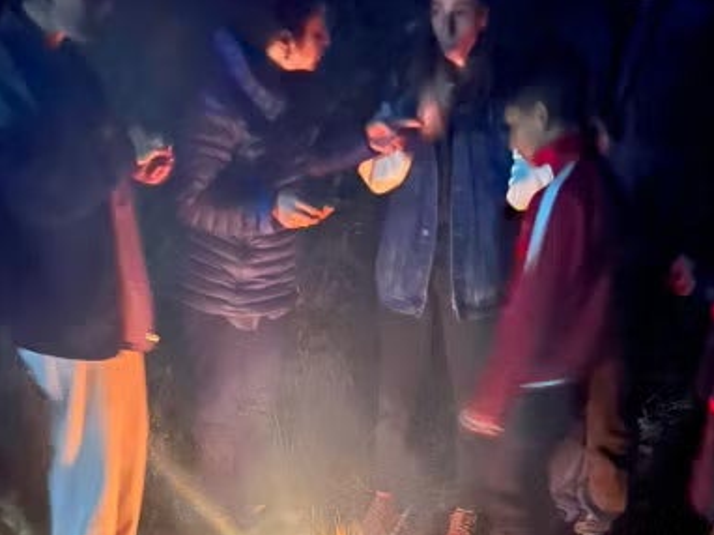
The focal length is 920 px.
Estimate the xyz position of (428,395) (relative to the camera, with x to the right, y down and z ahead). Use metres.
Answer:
(0.36, 0.64, 4.55)

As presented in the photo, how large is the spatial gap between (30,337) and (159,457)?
901 millimetres

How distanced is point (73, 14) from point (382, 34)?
129cm

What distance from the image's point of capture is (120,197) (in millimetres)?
3873

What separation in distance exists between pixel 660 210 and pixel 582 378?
2.54ft

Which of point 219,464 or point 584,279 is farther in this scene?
point 219,464

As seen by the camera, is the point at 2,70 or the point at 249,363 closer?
the point at 2,70

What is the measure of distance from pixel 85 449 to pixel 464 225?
1.98 meters

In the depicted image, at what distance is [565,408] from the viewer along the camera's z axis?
3.97 metres

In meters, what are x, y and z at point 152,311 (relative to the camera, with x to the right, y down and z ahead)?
(-0.91, 0.20, 4.08)

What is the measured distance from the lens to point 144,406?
4.18m

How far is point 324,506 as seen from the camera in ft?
15.5

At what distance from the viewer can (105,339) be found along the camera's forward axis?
3928mm

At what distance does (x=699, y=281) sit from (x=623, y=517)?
1.39m

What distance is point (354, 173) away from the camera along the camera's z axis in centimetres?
422

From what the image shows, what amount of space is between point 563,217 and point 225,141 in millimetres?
1474

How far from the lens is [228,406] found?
172 inches

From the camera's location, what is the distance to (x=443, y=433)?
15.2 feet

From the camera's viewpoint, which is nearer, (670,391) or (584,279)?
(584,279)

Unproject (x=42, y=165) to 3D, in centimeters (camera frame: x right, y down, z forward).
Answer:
(-125, -40, 367)

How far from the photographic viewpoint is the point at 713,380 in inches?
134
